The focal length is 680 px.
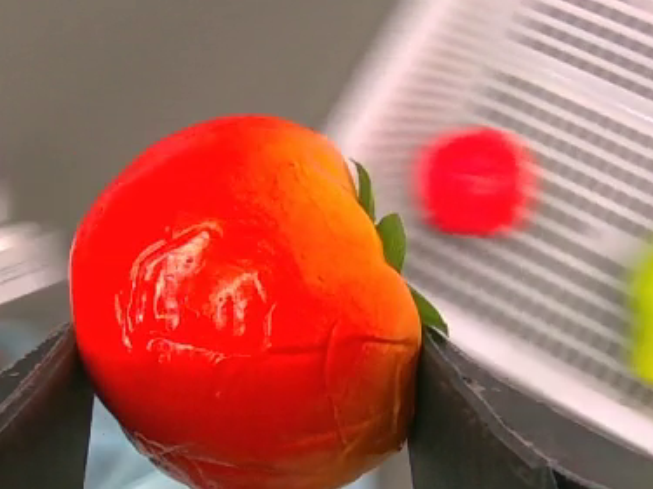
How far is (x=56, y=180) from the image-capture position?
46.8cm

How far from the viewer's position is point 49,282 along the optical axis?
44.2cm

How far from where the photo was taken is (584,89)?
19.10 inches

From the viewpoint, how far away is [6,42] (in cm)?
50.9

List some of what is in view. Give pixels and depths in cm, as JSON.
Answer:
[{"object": "small red fruit", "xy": [472, 178], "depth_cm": 40.0}, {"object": "red-orange fruit", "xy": [239, 310], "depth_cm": 10.7}]

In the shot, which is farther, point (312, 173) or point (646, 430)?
point (646, 430)

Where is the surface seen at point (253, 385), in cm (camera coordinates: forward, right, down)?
(10.7, -1.2, 2.2)

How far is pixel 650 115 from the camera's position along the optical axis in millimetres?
478

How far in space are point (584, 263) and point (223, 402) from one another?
38.3 cm

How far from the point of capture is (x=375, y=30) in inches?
20.16

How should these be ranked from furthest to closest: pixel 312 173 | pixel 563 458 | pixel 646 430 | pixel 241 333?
pixel 646 430
pixel 312 173
pixel 241 333
pixel 563 458

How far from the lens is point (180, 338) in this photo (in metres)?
0.11

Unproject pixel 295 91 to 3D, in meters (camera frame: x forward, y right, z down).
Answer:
(0.493, -0.023, -0.111)

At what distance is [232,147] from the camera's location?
124 millimetres

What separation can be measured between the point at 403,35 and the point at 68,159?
24.9 centimetres

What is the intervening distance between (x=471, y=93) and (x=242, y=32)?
17.7cm

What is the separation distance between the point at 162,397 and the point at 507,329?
1.148 feet

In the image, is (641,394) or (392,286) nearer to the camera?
(392,286)
